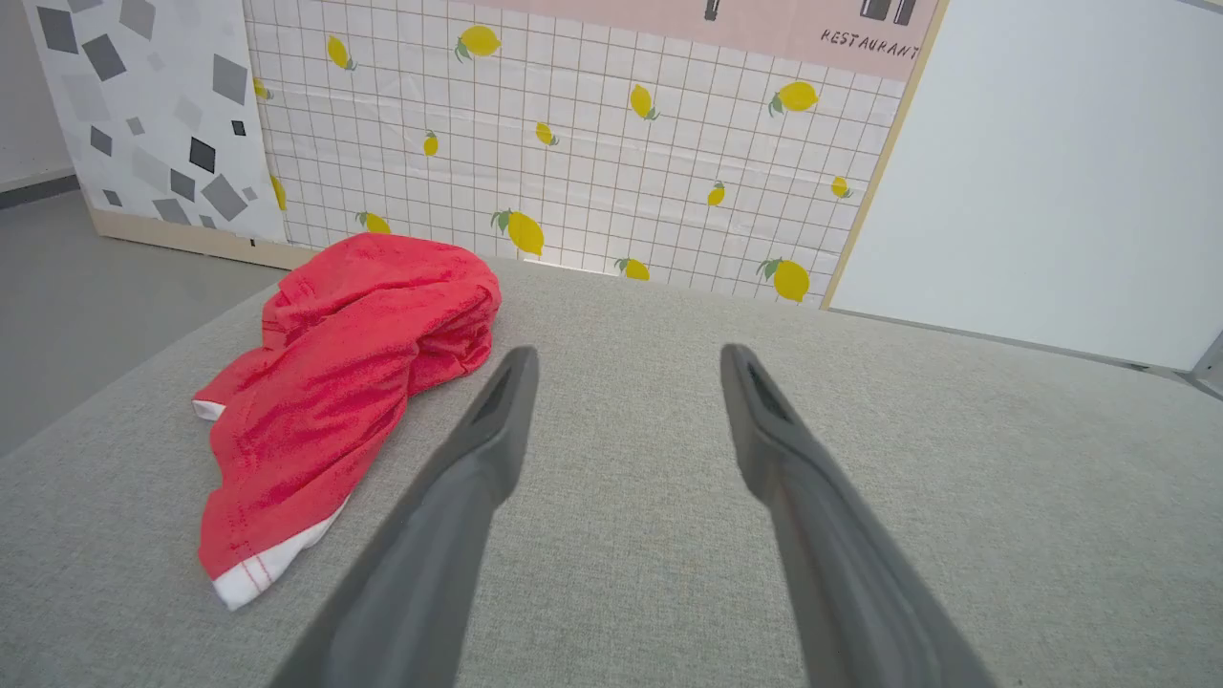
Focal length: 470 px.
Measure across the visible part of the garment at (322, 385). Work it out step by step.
Actual size ~ 24.2 cm
Opposite edges: (202, 513), (453, 246)
Size in pixels = sqrt((453 - 202)**2 + (513 - 246)**2) = 366 px
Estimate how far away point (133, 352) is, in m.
0.851
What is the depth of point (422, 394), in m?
0.317
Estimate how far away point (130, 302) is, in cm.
99.2
